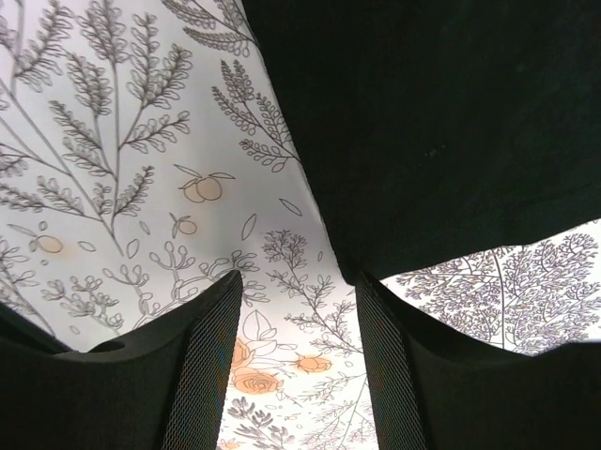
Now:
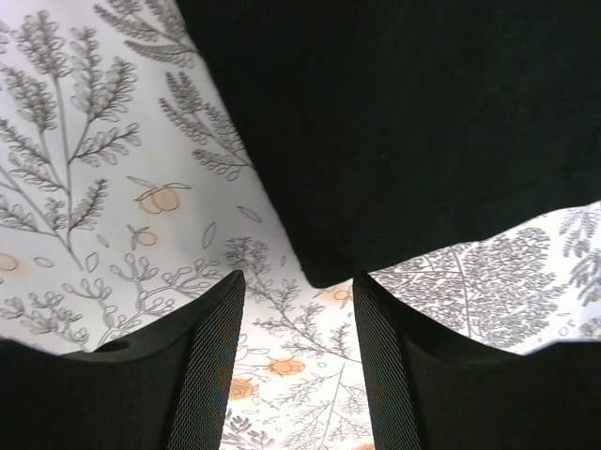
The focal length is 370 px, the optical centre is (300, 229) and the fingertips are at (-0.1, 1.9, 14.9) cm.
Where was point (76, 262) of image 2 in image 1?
[117, 248]
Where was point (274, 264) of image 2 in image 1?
[311, 259]
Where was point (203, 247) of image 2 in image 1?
[241, 238]
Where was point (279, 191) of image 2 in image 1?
[321, 186]
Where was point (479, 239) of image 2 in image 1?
[522, 243]
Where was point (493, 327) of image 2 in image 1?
[528, 336]
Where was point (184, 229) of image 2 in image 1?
[224, 219]
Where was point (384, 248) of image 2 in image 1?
[423, 248]
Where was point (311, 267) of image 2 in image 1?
[345, 264]
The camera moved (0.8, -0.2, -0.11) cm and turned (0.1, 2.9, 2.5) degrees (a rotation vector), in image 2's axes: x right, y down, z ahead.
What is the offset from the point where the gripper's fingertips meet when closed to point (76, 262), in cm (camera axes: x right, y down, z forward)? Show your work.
In image 1: (117, 248)
Lens distortion: small
Without the rotation = (117, 248) rotated by (-0.1, -2.9, -2.5) degrees = (94, 258)
Parallax in x = 94 - 76 = 18 px
Pixels from centre = 94 - 300 = -206 px
Depth = (focal length * move right - pixels from centre * move ahead) / parallax = (370 * 0.8 - (-206) * (-0.11)) / 18 = (296 - 22.66) / 18 = 273.34 / 18 = 15.2 cm
Right of the camera = (x - centre x) * depth / focal length = (76 - 300) * 15.2 / 370 = -9.2 cm
Down from the camera = (y - centre y) * depth / focal length = (262 - 229) * 15.2 / 370 = 1.4 cm
From the fingertips = (right, down, depth) - fingertips = (-9.2, 1.4, 15.2) - (-0.1, 1.9, 14.9) = (-9.1, -0.5, 0.3) cm
Between the fingers? no
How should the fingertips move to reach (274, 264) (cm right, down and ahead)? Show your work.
In image 1: (311, 259)
Lens distortion: small
Without the rotation = (311, 259) rotated by (-0.1, -2.9, -2.5) degrees = (294, 260)
Parallax in x = 294 - 274 = 20 px
Pixels from centre = 294 - 300 = -6 px
Depth = (focal length * move right - pixels from centre * move ahead) / parallax = (370 * 0.8 - (-6) * (-0.11)) / 20 = (296 - 0.66) / 20 = 295.34 / 20 = 14.8 cm
Right of the camera = (x - centre x) * depth / focal length = (274 - 300) * 14.8 / 370 = -1.0 cm
Down from the camera = (y - centre y) * depth / focal length = (264 - 229) * 14.8 / 370 = 1.4 cm
From the fingertips = (right, down, depth) - fingertips = (-1.0, 1.4, 14.8) - (-0.1, 1.9, 14.9) = (-0.9, -0.5, -0.1) cm
Between the fingers? yes
